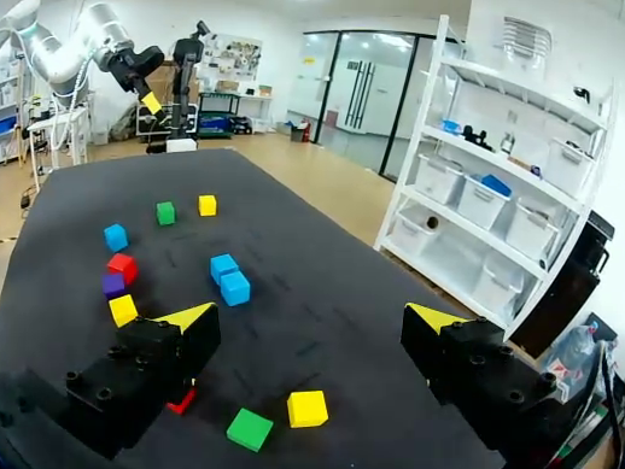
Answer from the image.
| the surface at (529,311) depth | 40 in |
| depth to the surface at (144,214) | 17 in |
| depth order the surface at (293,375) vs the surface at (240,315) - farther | The surface at (240,315) |
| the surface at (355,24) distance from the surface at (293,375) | 171 in |
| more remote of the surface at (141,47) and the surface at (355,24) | The surface at (355,24) |
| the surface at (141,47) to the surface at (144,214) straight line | 150 in |
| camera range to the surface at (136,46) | 87 in |
